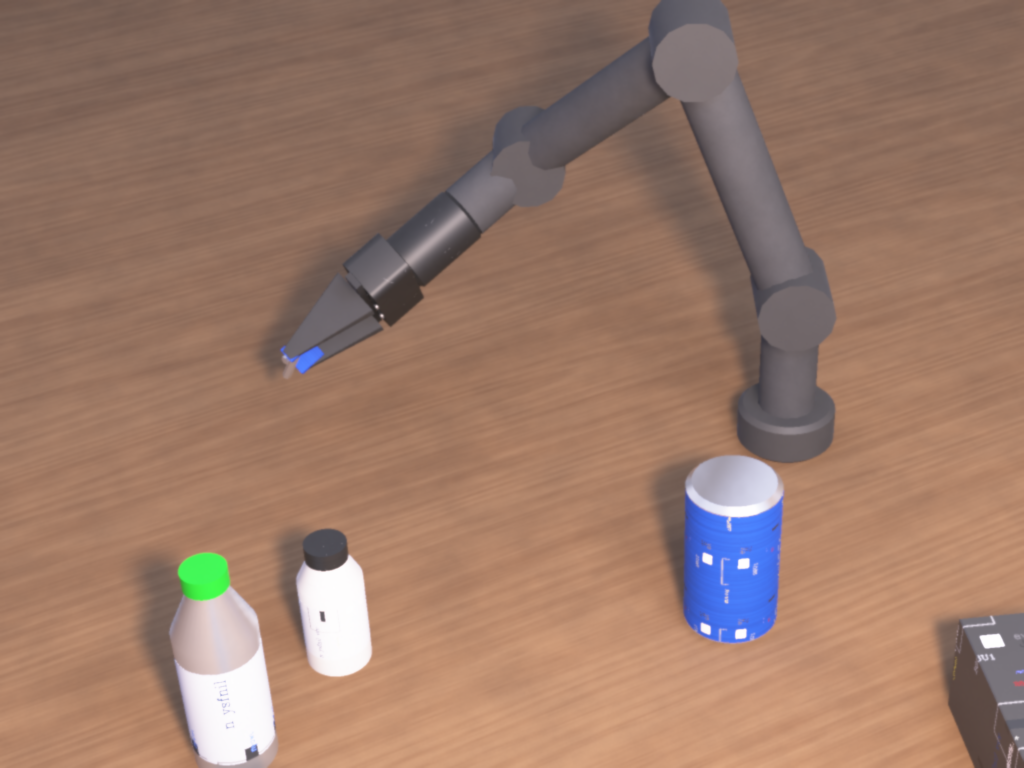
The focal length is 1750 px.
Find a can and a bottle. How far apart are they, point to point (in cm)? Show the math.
Can: pixel (732, 548), depth ≈ 117.2 cm
Bottle: pixel (333, 605), depth ≈ 118.1 cm
Offset in the image plane ≈ 27.1 cm
Depth offset = 118.1 - 117.2 = 0.9 cm
Total distance = √(offset in the image plane² + depth offset²) = √(27.1² + 0.9²) = 27.1 cm
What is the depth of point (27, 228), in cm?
177.6
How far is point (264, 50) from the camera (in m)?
2.124
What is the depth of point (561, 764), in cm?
113.9
